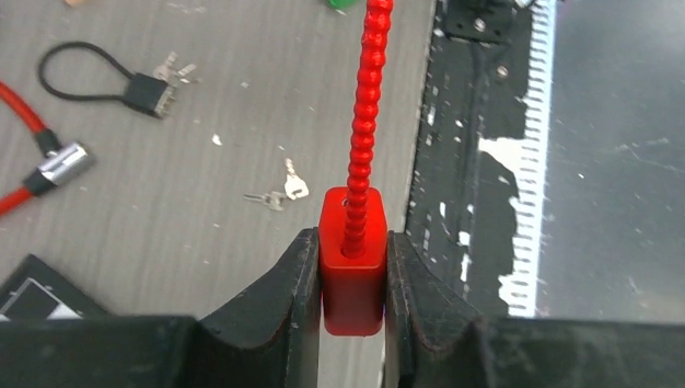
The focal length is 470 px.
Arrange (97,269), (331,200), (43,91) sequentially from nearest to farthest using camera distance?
(331,200), (97,269), (43,91)

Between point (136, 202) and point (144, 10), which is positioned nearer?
point (136, 202)

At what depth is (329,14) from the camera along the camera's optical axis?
48.9cm

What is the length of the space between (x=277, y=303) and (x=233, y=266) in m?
0.37

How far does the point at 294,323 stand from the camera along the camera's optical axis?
0.07 m

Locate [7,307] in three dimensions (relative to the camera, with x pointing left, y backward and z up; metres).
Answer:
(0.284, -0.409, -0.096)

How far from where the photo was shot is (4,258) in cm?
43.7

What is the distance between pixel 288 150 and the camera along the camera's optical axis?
0.46 meters

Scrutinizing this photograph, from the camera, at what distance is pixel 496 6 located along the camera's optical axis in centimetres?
48.5

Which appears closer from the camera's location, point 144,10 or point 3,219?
point 3,219

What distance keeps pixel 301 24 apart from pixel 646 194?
0.39m

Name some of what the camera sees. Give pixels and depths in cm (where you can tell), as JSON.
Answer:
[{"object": "bench", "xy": [222, 45], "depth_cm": 48.0}, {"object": "beaded red cable", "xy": [371, 79]}]

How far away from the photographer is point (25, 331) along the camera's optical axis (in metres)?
0.04

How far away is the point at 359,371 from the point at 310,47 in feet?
1.03

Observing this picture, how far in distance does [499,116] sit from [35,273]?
451 millimetres

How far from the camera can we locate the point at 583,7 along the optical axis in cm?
49.4

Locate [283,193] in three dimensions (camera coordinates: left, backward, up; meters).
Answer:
(0.055, -0.452, 0.001)

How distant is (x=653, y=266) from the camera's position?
44.2 centimetres
